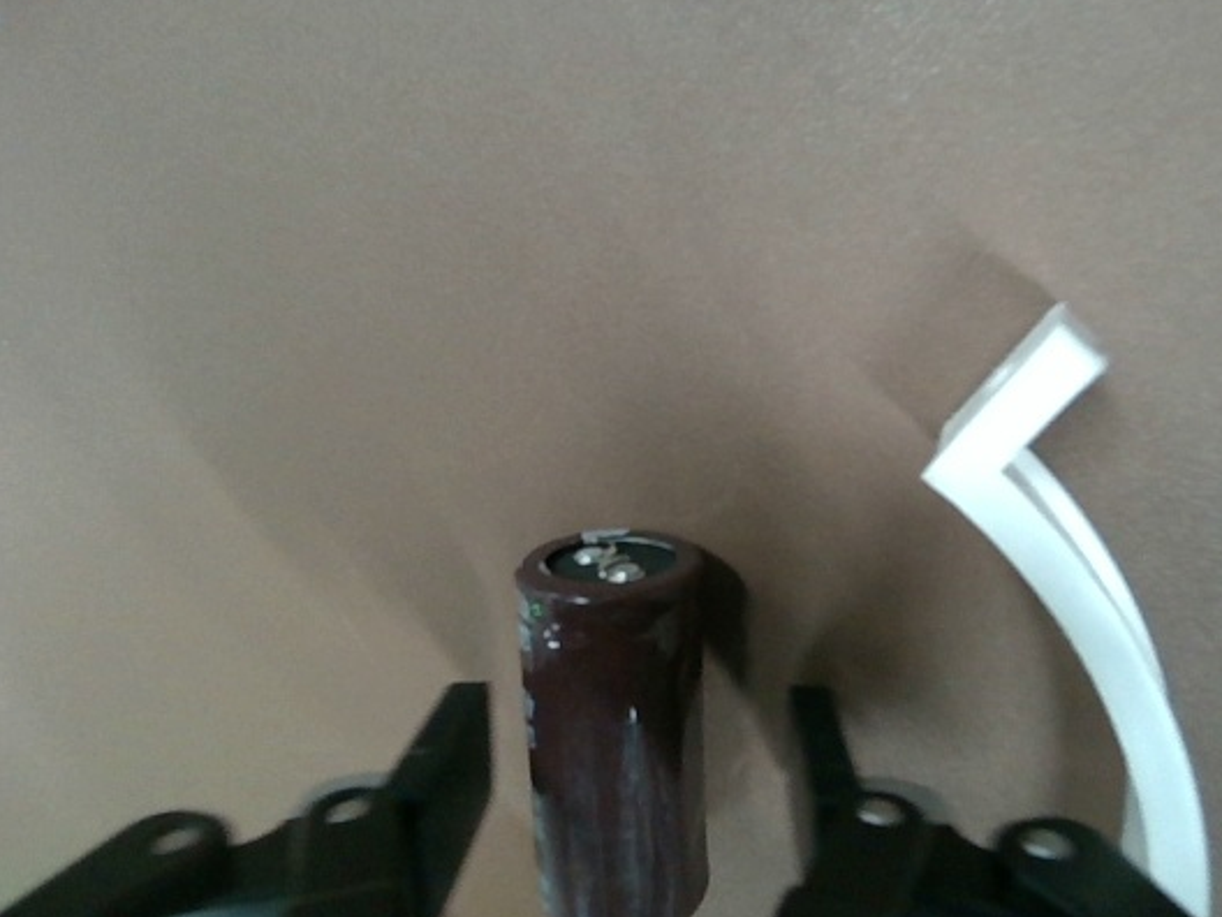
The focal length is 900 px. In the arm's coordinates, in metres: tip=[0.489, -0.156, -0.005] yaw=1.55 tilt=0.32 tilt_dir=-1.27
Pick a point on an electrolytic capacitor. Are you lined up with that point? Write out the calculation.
Electrolytic capacitor: pixel (616, 763)
Going straight down, the gripper lands at: (636, 761)
Error right in the image ≈ 0.009 m (measured parallel to the ground, though from here the point appears left of the landing spot)
Error up in the image ≈ 0.019 m
Image right, in the arm's axes = (cos(yaw), sin(yaw)) = (cos(1.55), sin(1.55)) = (0.021, 1.000)
Image up, in the arm's axes = (-sin(yaw), cos(yaw)) = (-1.000, 0.021)
Move = error right * image right + error up * image up = 0.009 * (0.021, 1.000) + 0.019 * (-1.000, 0.021) = (-0.019, 0.009) m
New position = tip + move = (0.489, -0.156) + (-0.019, 0.009) = (0.470, -0.147) m
Distance to move = sqrt((-0.019)^2 + 0.009^2) = 0.021 m
Lined up (within 0.02 m)? 0.021 >= 0.02, so no
